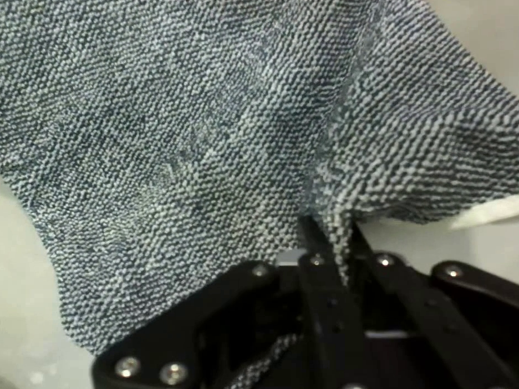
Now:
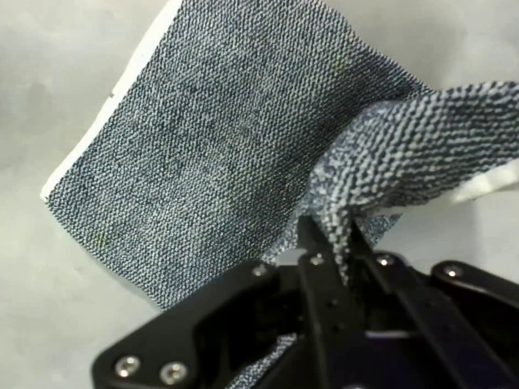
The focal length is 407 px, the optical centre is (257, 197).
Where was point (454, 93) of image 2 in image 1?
moved
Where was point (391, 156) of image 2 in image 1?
moved
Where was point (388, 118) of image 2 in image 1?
moved
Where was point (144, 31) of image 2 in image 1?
out of view
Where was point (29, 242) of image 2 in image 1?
out of view
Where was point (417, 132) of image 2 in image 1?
moved
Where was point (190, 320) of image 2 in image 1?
on the gripper
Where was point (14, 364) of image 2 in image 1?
out of view
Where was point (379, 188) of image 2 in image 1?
moved
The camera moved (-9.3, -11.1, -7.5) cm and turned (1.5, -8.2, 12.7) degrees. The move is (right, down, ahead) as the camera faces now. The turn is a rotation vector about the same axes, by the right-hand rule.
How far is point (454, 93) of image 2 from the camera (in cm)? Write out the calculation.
Same point in image 1: it moved, so can't triangulate
Depth ≈ 16.0 cm
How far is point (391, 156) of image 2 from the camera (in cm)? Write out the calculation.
Same point in image 1: it moved, so can't triangulate
Depth ≈ 16.3 cm
